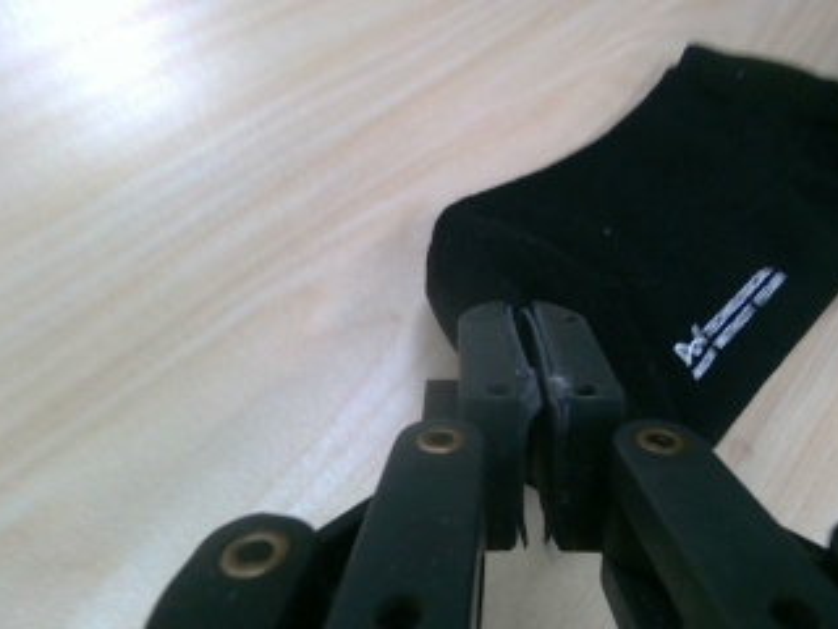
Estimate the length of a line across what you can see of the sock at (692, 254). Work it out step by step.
Physical span ≈ 9.1 cm
Edge pixels: (610, 131), (771, 373)
Span in pixels = √((771 − 610)² + (373 − 131)²) = 291 px
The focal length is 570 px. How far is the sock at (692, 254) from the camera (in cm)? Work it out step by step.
Depth = focal length × physical span / span in pixels = 570 × 9.1 / 291 = 17.8 cm
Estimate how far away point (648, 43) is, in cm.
21.6
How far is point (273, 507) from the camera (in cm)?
12.4
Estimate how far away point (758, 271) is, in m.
0.168
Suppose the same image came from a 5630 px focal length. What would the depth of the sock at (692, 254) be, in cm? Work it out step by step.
Depth = focal length × physical span / span in pixels = 5630 × 9.1 / 291 = 176.1 cm
